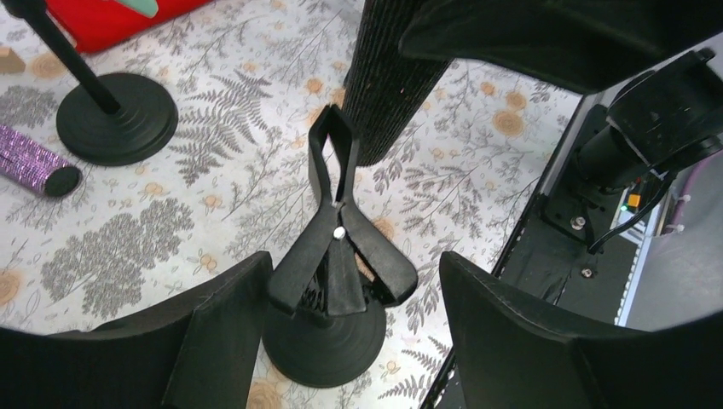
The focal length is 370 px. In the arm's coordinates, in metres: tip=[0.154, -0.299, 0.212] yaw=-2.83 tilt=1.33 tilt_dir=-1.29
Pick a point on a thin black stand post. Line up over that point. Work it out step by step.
Thin black stand post: at (116, 121)
Going straight down, the gripper lands at: (357, 254)
Gap right in the image: about -0.224 m
Gap up in the image: about 0.187 m
Image right, in the arm's axes = (cos(yaw), sin(yaw)) = (cos(-2.83), sin(-2.83)) = (-0.952, -0.307)
Image up, in the arm's axes = (-sin(yaw), cos(yaw)) = (0.307, -0.952)
Move = gap right * image right + gap up * image up = -0.224 * (-0.952, -0.307) + 0.187 * (0.307, -0.952) = (0.271, -0.109) m
New position = tip + move = (0.154, -0.299) + (0.271, -0.109) = (0.425, -0.408) m
Length of the move = sqrt(0.271^2 + (-0.109)^2) = 0.292 m
Already lined up (within 0.02 m)? 0.292 >= 0.02, so no
